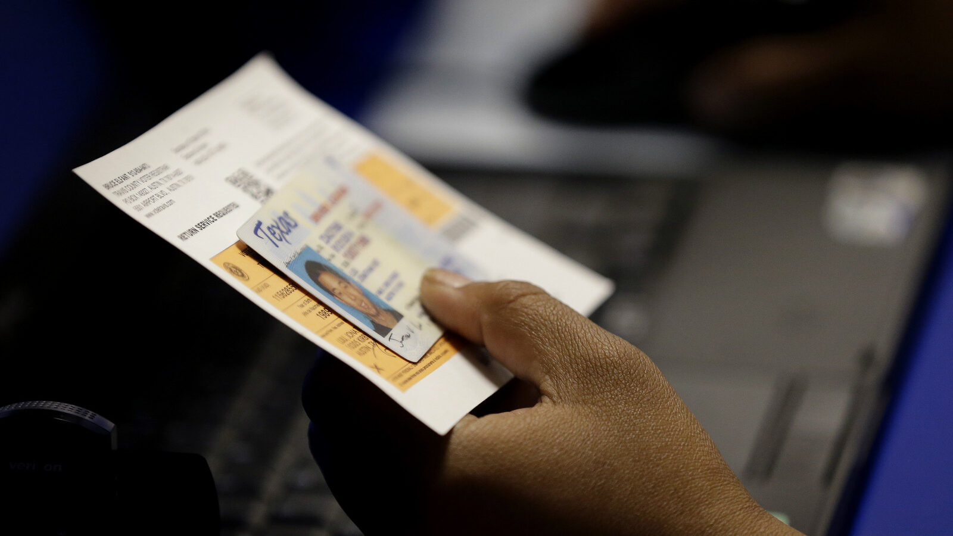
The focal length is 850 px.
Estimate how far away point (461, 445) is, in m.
0.254
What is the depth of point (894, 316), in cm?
37.7
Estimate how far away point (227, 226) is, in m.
0.269
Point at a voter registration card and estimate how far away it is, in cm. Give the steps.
Pixel: (336, 230)
Edge pixels: (142, 134), (592, 310)
Size in the image = sqrt((592 - 142)^2 + (310 - 134)^2) = 483 px
Real size ≈ 16.5 cm
Depth = focal length * real size / size in the image = 850 * 16.5 / 483 = 29.0 cm
